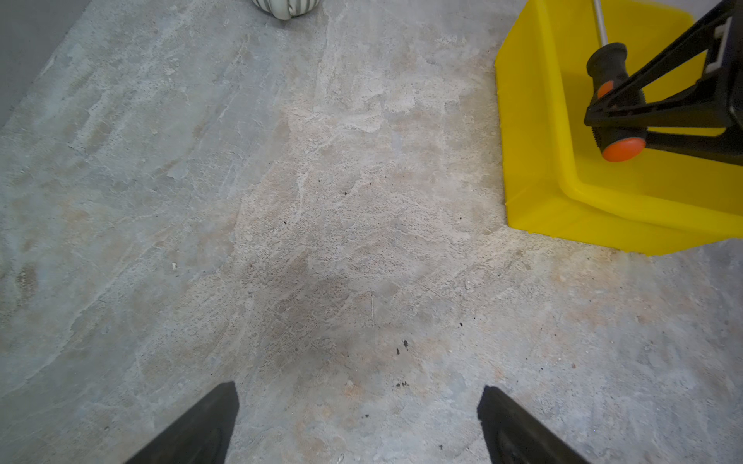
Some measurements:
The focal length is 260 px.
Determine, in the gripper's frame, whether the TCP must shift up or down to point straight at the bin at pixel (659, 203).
up
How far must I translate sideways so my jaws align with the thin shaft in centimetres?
23.2cm to the right
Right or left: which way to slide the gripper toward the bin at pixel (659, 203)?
right
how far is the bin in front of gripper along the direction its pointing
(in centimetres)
9.9cm
